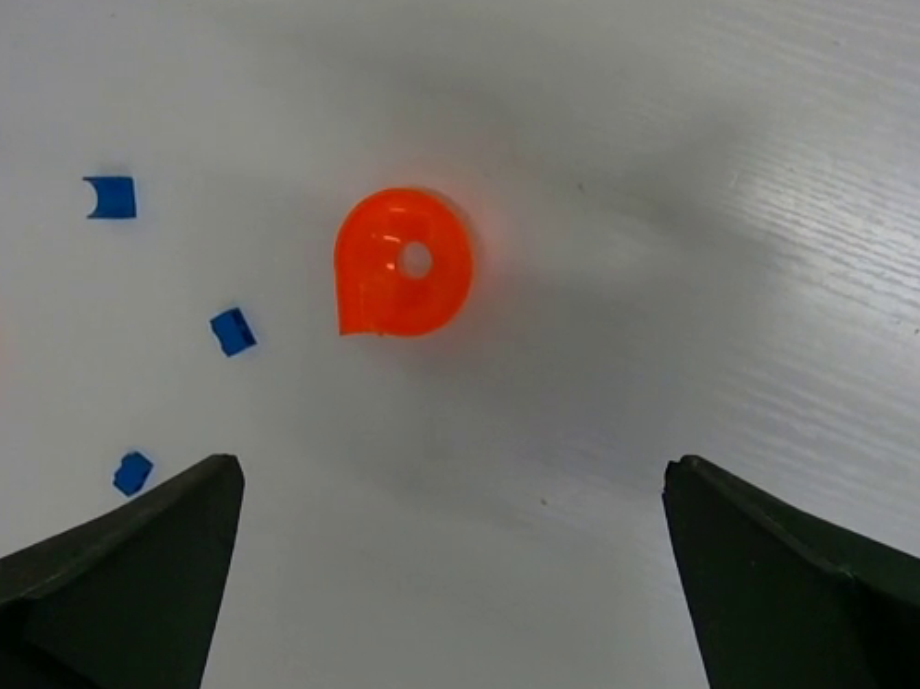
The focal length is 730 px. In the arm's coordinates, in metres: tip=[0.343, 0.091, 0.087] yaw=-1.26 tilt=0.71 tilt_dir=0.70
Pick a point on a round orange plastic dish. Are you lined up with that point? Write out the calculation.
Round orange plastic dish: pixel (388, 297)
Spot straight below the gripper: (547, 369)
Error right in the picture ≈ -0.051 m
Error up in the picture ≈ 0.024 m
Picture right, in the arm's axes = (cos(yaw), sin(yaw)) = (cos(-1.26), sin(-1.26)) = (0.306, -0.952)
Picture up, in the arm's axes = (-sin(yaw), cos(yaw)) = (0.952, 0.306)
Move = error right · picture right + error up · picture up = -0.051 · (0.306, -0.952) + 0.024 · (0.952, 0.306) = (0.007, 0.056) m
Goal = tip + move = (0.343, 0.091) + (0.007, 0.056) = (0.350, 0.147) m
Distance to move = √(0.007² + 0.056²) = 0.056 m
Lined up (within 0.02 m)? 0.056 ≥ 0.02, so no
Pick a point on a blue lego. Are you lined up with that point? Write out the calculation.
Blue lego: pixel (233, 330)
Spot straight below the gripper: (547, 369)
Error right in the picture ≈ -0.118 m
Error up in the picture ≈ 0.009 m
Picture right, in the arm's axes = (cos(yaw), sin(yaw)) = (cos(-1.26), sin(-1.26)) = (0.306, -0.952)
Picture up, in the arm's axes = (-sin(yaw), cos(yaw)) = (0.952, 0.306)
Move = error right · picture right + error up · picture up = -0.118 · (0.306, -0.952) + 0.009 · (0.952, 0.306) = (-0.028, 0.115) m
Goal = tip + move = (0.343, 0.091) + (-0.028, 0.115) = (0.315, 0.206) m
Distance to move = √((-0.028)² + 0.115²) = 0.118 m
Lined up (within 0.02 m)? 0.118 ≥ 0.02, so no
